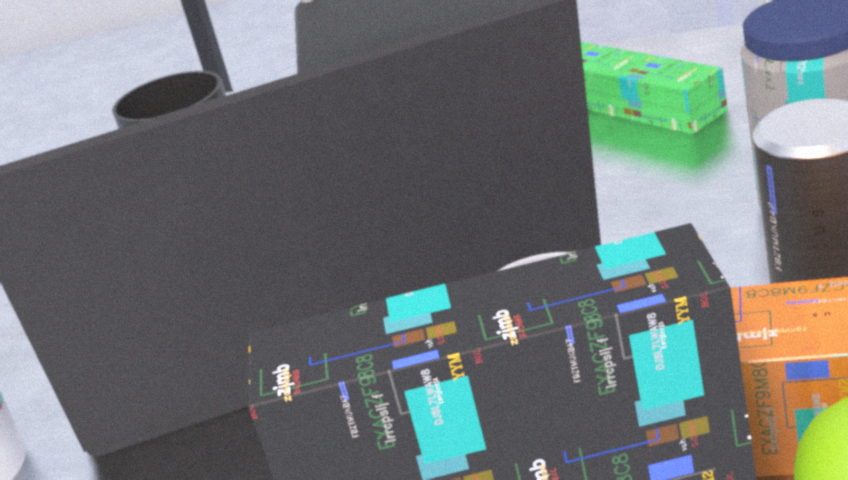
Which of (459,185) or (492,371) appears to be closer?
(492,371)

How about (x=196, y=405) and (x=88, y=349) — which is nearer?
(x=88, y=349)

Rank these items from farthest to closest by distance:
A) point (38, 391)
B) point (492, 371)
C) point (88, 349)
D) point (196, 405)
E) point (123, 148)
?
point (38, 391) > point (196, 405) > point (88, 349) > point (123, 148) > point (492, 371)

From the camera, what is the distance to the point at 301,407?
592 mm

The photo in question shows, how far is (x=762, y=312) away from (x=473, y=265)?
0.668 ft

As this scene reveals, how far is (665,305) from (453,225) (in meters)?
0.261

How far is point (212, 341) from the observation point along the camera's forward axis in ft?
2.727

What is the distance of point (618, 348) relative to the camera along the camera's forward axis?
1.954 feet

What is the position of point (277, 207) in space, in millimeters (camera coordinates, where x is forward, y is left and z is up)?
(786, 82, 18)

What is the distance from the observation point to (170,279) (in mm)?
794

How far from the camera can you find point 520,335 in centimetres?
59.0

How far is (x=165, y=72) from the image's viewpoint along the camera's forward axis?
377.3 cm

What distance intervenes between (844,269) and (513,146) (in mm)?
197

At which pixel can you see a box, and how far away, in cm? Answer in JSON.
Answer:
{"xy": [652, 88], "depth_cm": 106.4}

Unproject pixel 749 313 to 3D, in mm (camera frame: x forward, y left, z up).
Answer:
(714, -166, -37)

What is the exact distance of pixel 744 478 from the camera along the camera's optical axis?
2.088ft

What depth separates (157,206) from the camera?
29.95 inches

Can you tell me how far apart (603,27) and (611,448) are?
9.309 ft
